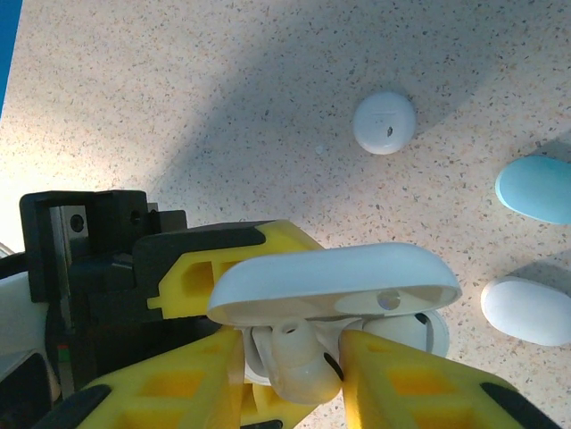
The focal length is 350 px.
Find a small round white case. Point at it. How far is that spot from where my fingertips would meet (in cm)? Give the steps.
Where the fingertips would meet: at (291, 348), depth ≈ 9.3 cm
Small round white case: at (384, 122), depth ≈ 27.3 cm
Forward = object depth - fingertip depth = 27.3 - 9.3 = 18.0 cm
Right of the fingertips ≈ 7.5 cm
Down from the fingertips ≈ -10.9 cm
Straight-line distance = √(forward² + right² + down²) = √(18.0² + 7.5² + (-10.9)²) = 22.3 cm
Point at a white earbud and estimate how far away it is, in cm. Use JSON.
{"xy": [302, 363], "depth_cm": 8.8}
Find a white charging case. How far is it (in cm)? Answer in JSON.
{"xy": [335, 281], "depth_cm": 7.7}
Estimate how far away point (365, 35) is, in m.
0.294
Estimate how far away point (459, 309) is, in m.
0.279
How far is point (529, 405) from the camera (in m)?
0.056
